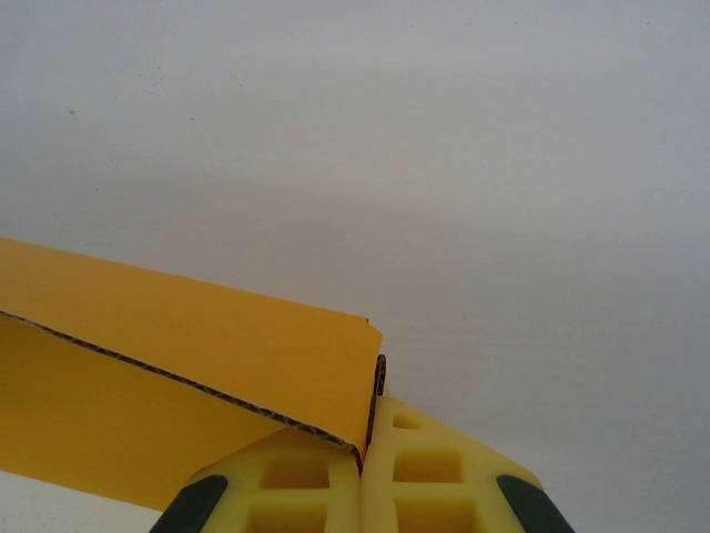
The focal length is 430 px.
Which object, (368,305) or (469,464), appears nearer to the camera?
(469,464)

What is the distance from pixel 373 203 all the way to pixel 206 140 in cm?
10.5

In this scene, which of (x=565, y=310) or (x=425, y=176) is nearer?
(x=565, y=310)

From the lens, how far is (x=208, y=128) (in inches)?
9.82

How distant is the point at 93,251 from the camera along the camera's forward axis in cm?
22.7

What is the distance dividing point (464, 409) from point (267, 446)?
0.132 m

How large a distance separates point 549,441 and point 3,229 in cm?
29.6

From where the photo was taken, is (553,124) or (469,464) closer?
(469,464)

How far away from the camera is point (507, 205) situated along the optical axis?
217mm

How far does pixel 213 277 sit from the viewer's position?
0.217 meters

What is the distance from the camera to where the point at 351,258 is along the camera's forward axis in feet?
0.702

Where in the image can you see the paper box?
(166,366)

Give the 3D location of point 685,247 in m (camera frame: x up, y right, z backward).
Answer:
(0.009, 0.155, -0.203)

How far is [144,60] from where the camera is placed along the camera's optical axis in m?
0.272

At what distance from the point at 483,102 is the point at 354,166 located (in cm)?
8.1

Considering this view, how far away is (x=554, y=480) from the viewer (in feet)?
0.571

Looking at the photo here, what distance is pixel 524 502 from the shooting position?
5.7 cm

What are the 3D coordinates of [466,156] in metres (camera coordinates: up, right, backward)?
(0.058, 0.058, -0.229)
